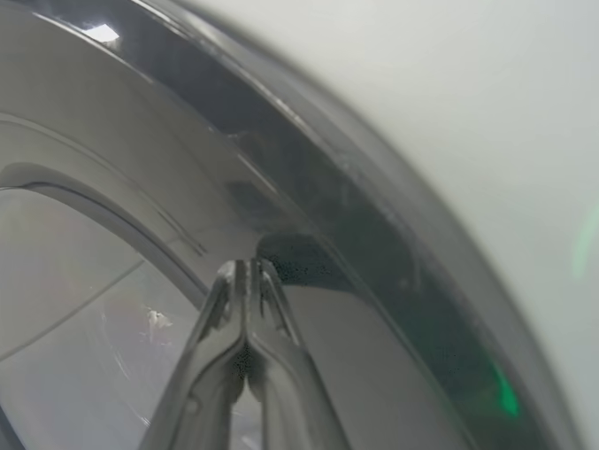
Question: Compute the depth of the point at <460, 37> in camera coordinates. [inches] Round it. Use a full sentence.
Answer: The camera sees the point at <460, 37> at a depth of 4 in.

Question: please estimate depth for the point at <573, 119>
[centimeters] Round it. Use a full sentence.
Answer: The depth of the point at <573, 119> is 10 cm.

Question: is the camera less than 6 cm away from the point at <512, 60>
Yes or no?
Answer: no

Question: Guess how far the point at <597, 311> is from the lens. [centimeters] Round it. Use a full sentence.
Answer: The point at <597, 311> is at a depth of 11 cm.

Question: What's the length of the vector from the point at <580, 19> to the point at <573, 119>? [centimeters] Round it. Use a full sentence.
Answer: The distance of the point at <580, 19> from the point at <573, 119> is about 2 cm.

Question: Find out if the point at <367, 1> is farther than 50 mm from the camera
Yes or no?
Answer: yes

